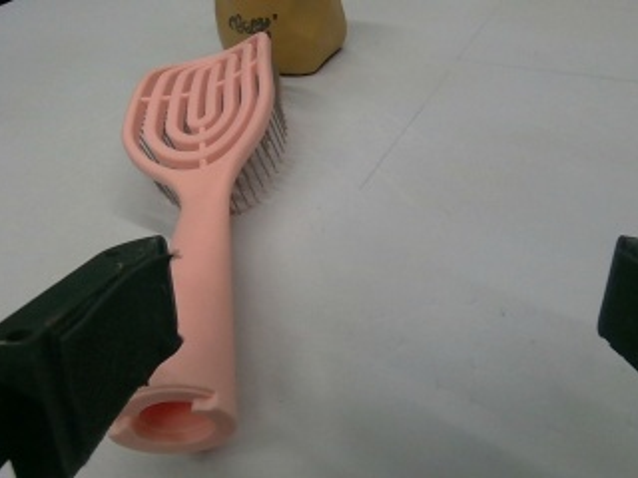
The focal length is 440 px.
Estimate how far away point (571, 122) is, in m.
0.216
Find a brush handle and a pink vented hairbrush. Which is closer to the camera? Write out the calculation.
Brush handle: at (176, 419), depth ≈ 11.7 cm
Pink vented hairbrush: at (206, 124), depth ≈ 19.2 cm
Depths: 11.7 < 19.2
Answer: brush handle
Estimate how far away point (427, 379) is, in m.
0.134
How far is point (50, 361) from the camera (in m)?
0.057
